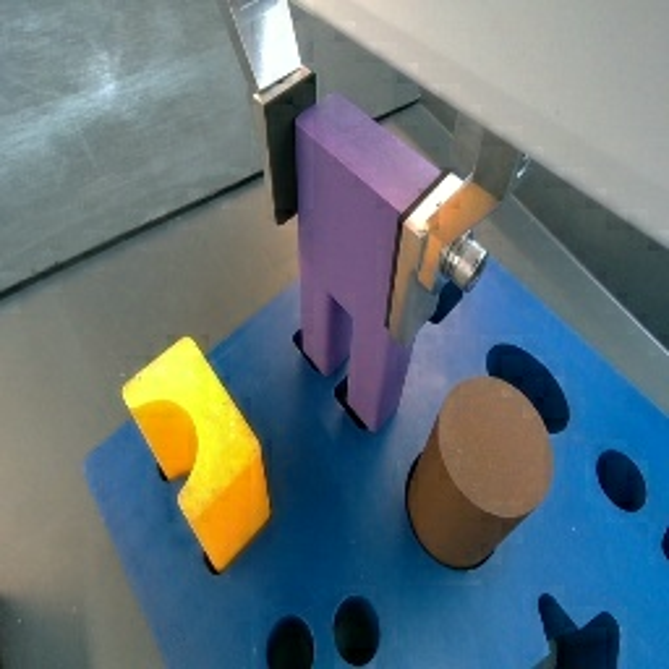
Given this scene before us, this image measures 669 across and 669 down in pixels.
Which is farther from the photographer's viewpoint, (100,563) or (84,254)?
(84,254)

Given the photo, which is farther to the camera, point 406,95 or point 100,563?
point 406,95

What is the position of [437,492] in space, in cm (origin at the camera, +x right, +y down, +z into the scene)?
(4.0, 4.3, 14.7)

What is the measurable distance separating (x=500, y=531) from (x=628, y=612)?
3.01 inches

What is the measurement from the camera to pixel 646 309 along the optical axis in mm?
292

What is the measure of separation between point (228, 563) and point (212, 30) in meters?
0.31

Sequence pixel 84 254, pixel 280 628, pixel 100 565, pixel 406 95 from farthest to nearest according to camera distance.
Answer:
pixel 406 95 > pixel 84 254 > pixel 100 565 > pixel 280 628

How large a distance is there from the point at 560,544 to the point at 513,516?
0.219 ft

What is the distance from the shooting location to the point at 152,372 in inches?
5.87

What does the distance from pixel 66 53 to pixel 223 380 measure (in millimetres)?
230

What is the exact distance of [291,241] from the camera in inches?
12.60

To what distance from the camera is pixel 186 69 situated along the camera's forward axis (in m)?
0.32

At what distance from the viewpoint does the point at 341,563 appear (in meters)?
0.17

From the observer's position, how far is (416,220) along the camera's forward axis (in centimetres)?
11.1

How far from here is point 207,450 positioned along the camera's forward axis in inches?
5.38

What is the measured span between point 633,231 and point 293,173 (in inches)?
10.66

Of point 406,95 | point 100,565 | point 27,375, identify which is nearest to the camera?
point 100,565

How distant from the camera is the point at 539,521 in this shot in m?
0.18

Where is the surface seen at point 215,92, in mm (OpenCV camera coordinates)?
(-91, -148, 330)

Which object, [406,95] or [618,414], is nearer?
[618,414]

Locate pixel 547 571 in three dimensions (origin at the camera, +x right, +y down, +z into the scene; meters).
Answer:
(0.094, 0.075, 0.171)

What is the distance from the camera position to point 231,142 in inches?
13.31

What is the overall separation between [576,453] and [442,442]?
9.8cm
